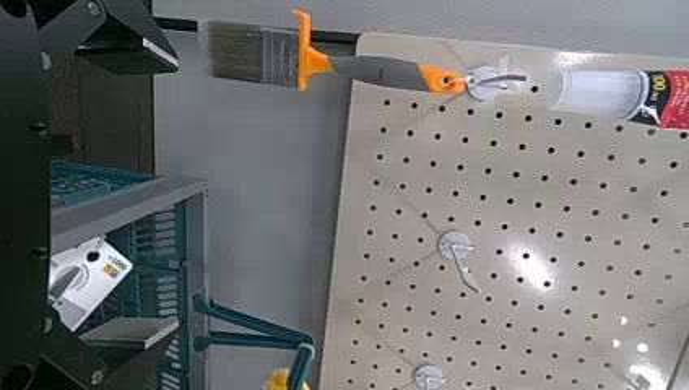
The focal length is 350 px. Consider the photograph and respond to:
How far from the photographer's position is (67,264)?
0.296m

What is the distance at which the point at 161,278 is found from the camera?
347 mm

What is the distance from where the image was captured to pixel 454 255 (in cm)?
39.6

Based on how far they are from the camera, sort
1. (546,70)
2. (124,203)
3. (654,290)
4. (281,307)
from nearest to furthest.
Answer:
(124,203), (546,70), (654,290), (281,307)

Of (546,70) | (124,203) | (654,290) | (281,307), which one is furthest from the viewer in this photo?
(281,307)

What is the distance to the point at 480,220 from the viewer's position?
0.385 metres

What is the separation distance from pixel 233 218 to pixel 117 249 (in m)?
0.147

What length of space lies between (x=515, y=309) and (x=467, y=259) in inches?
3.24

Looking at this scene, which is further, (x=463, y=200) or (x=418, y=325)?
(x=418, y=325)

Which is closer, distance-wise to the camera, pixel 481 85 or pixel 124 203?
pixel 124 203

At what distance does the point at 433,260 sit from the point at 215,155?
299 millimetres

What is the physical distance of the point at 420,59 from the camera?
36.0cm

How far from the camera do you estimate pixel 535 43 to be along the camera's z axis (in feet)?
1.163

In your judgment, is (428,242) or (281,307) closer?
(428,242)

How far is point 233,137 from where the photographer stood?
442 millimetres

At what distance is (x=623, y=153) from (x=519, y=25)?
0.166 m

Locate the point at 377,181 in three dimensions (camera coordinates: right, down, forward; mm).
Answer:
(35, -20, 396)

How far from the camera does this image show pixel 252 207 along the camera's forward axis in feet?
1.505

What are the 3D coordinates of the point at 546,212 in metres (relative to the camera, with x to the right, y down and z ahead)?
(0.213, 0.014, 0.373)

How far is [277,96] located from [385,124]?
13.9 cm

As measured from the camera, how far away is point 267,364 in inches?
20.15

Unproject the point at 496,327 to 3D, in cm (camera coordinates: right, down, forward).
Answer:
(17.4, 15.0, 40.8)

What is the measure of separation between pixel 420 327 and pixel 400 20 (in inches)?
13.60
